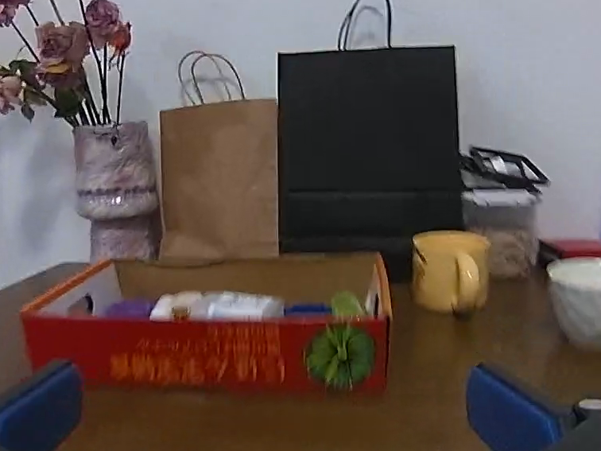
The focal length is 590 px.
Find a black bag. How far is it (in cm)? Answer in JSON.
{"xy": [370, 132], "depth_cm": 77.8}
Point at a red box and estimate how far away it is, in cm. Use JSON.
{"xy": [114, 351], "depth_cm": 48.4}
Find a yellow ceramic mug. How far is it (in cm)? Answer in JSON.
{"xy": [449, 262], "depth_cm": 65.0}
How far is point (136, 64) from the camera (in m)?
0.951
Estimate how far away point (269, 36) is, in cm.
89.3
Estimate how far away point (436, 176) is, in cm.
76.4
